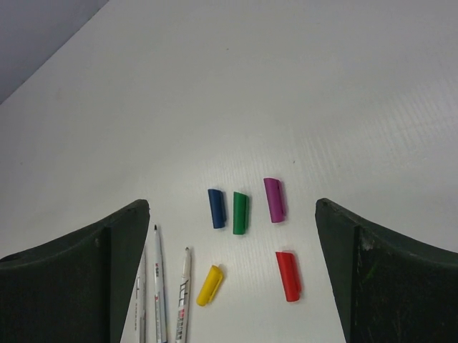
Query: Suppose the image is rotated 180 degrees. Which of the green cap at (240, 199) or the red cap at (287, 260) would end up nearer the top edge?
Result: The red cap.
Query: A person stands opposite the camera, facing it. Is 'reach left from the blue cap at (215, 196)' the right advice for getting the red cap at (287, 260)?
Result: Yes.
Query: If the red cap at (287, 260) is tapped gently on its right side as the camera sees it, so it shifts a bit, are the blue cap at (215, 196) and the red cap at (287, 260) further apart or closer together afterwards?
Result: Closer together.
